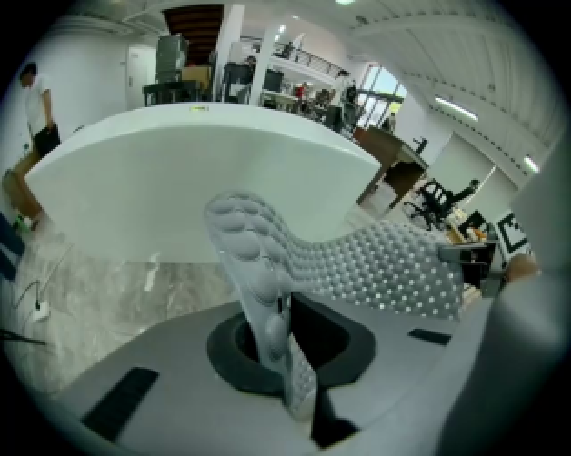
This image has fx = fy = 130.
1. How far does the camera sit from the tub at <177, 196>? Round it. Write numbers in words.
Twenty-seven centimetres
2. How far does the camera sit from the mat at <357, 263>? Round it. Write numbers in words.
Fifteen centimetres
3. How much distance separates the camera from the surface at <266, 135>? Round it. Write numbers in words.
Twenty-three centimetres
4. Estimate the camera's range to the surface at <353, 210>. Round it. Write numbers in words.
One hundred twenty-three centimetres
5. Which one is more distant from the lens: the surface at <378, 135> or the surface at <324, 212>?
The surface at <378, 135>
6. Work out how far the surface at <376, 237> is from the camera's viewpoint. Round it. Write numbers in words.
Sixteen centimetres
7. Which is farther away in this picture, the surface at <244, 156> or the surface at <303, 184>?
The surface at <303, 184>
